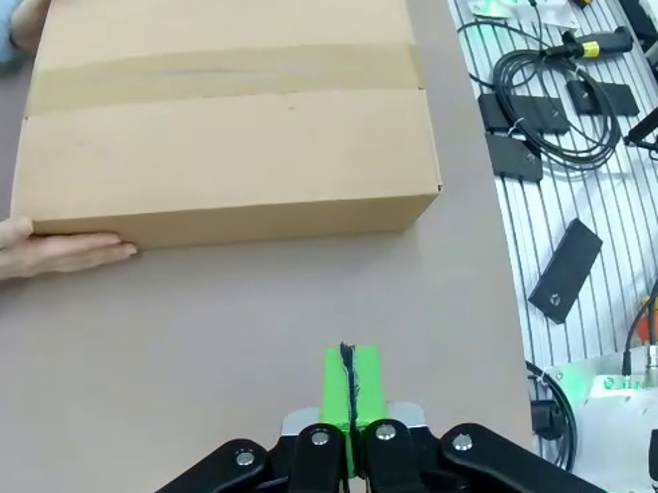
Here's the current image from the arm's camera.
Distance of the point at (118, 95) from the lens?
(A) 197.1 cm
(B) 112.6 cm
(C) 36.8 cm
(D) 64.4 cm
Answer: C
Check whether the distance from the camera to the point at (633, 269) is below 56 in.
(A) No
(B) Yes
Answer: B
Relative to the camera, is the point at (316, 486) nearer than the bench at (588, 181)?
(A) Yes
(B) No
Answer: A
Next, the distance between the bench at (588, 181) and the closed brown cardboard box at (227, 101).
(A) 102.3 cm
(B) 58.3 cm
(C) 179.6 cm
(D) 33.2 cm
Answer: B
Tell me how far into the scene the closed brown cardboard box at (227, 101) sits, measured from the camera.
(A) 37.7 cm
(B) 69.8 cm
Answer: A
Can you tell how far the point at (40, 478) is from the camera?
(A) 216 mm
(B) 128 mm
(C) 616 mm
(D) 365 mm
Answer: D
